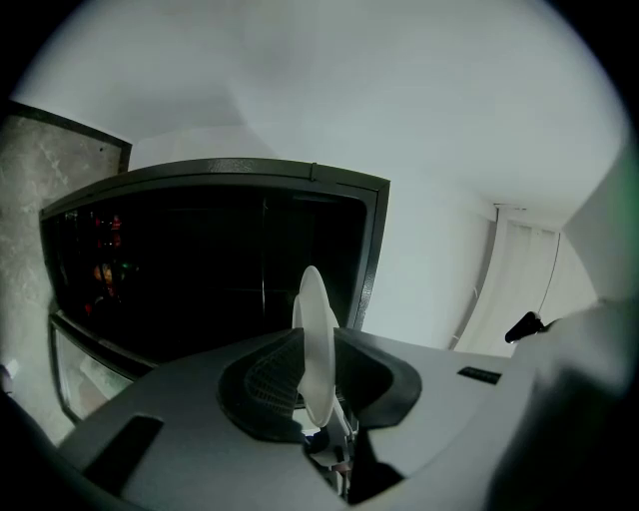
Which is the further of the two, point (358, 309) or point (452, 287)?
point (452, 287)

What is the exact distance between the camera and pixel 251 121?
17.22 inches

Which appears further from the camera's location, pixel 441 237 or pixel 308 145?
pixel 441 237

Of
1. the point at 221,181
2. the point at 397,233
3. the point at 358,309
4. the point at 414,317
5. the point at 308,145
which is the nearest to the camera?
the point at 221,181

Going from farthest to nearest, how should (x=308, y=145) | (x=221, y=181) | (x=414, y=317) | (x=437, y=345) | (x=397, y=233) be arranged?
(x=437, y=345)
(x=414, y=317)
(x=397, y=233)
(x=308, y=145)
(x=221, y=181)

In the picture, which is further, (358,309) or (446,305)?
(446,305)

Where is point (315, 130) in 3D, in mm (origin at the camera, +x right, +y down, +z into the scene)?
(-17, -498, 502)

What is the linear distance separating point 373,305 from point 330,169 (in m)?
0.84

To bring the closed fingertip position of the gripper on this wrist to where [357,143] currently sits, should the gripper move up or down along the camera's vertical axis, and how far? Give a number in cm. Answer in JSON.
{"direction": "up", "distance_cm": 53.9}

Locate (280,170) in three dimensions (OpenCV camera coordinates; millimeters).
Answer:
(-44, -95, 154)

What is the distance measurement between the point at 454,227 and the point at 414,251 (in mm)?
400

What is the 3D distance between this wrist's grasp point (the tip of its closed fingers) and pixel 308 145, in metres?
0.66

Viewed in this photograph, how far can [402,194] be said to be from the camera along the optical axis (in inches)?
26.75

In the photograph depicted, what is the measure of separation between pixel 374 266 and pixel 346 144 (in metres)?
0.60

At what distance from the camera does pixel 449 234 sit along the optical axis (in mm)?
817

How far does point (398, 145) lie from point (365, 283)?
72.7 centimetres

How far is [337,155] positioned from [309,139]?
0.14m

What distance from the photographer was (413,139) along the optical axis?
17.52 inches

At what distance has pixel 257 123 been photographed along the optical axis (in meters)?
0.45

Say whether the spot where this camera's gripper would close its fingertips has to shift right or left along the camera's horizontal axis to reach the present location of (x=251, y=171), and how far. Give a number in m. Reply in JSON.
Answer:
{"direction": "left", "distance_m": 0.084}

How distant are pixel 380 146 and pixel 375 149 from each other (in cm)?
2.7

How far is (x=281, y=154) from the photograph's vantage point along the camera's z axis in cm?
52.2

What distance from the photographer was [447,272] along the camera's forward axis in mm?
903

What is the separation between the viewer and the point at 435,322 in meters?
1.03

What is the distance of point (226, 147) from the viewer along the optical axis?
0.46 meters

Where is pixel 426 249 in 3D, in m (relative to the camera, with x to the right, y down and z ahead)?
(0.650, -0.037, 0.805)

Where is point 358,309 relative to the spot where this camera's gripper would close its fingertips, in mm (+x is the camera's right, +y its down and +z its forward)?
(52, 30, 108)
